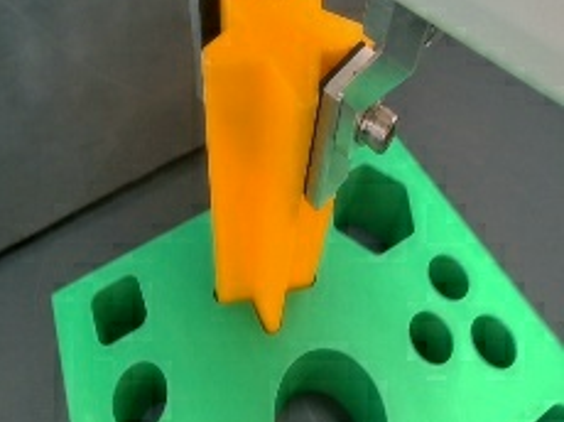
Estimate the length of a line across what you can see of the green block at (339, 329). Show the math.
Actual size: about 25.5 cm
Endpoints: (57, 329), (548, 329)
Size in the image = 548 - 57 = 491 px
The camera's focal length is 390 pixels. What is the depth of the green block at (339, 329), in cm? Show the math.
Distance from the camera = focal length * actual size / size in the image = 390 * 25.5 / 491 = 20.3 cm
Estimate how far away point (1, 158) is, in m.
0.272
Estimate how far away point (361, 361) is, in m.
0.191
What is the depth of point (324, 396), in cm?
23.1
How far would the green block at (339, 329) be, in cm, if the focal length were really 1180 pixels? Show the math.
Distance from the camera = focal length * actual size / size in the image = 1180 * 25.5 / 491 = 61.3 cm
